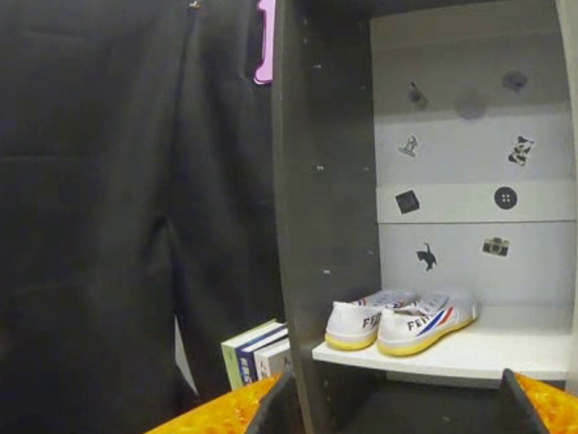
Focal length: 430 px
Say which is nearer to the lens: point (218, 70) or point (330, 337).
Point (330, 337)
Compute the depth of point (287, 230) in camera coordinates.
~54.8 cm
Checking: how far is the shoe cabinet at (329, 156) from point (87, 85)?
~96.6 cm
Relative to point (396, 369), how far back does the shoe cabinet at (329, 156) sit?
~11.7 cm
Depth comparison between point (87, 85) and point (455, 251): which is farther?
Point (87, 85)
